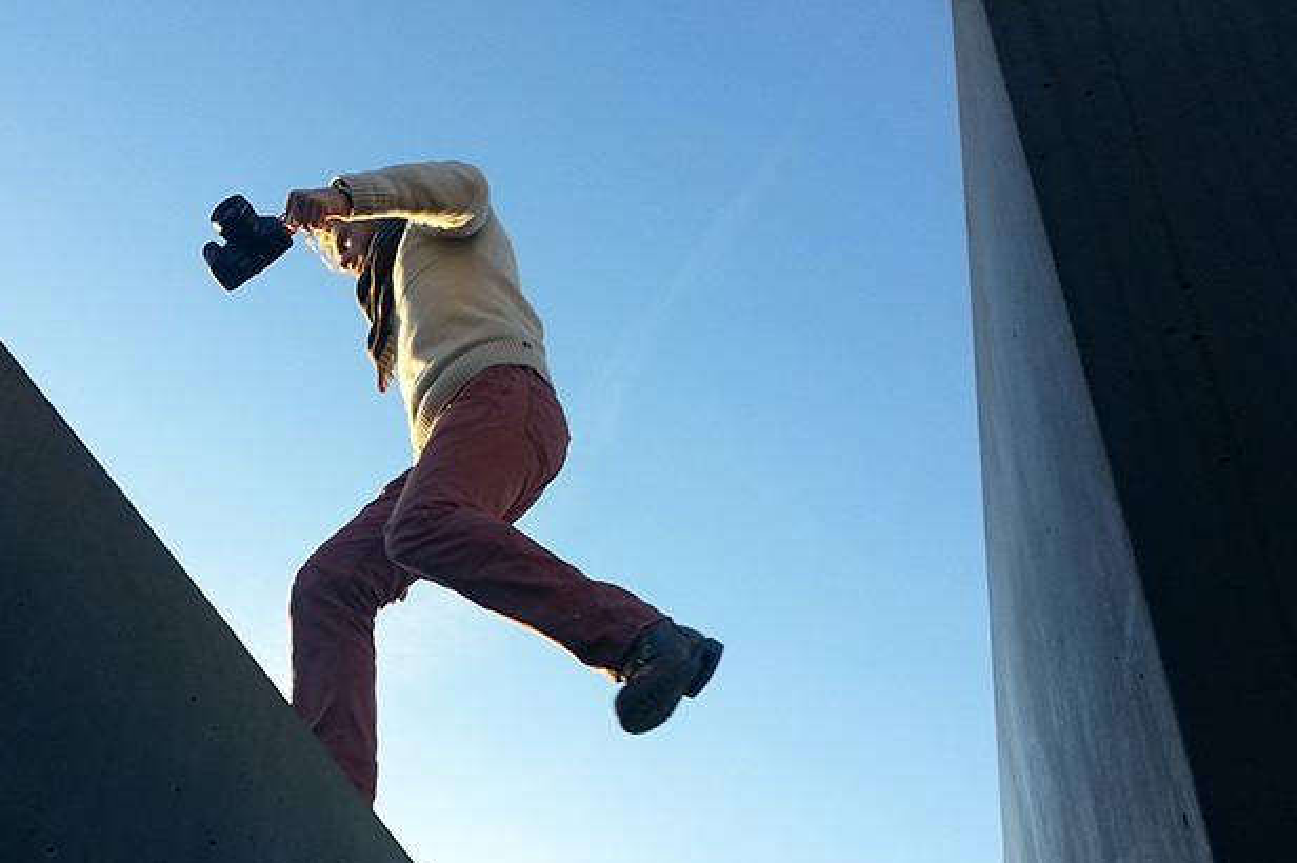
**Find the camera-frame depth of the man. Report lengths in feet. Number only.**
13.1

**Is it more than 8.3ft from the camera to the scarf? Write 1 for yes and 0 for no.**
1

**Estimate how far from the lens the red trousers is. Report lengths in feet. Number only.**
12.4

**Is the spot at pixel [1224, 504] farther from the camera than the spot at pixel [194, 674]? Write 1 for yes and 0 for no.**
0

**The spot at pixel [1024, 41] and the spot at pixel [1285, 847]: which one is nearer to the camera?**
spot at pixel [1285, 847]

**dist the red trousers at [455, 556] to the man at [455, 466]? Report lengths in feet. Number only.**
0.9

